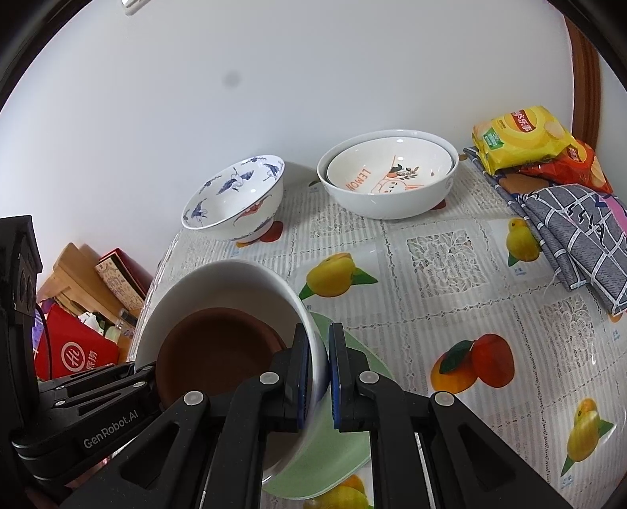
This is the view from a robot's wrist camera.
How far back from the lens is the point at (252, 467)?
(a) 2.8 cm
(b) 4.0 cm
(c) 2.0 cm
b
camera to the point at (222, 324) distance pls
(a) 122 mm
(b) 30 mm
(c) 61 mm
a
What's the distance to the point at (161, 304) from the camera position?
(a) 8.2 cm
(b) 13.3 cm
b
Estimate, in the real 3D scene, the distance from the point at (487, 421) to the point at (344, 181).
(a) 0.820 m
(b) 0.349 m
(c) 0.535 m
b
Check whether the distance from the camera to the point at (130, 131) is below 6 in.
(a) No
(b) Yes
a
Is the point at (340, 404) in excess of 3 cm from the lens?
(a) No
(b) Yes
b
